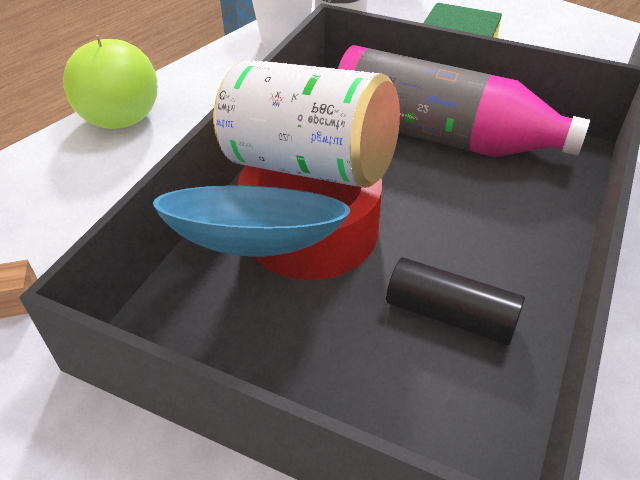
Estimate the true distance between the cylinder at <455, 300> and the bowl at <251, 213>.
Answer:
Roughly 5.8 inches
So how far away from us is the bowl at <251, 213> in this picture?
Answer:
Roughly 16.7 inches
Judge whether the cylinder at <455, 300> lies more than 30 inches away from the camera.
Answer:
Nope
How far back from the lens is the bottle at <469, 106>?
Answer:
Roughly 19.9 inches
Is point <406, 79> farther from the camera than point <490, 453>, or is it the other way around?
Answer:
Point <406, 79>
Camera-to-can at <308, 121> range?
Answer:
Roughly 15.2 inches
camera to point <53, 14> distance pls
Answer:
Roughly 89.0 inches
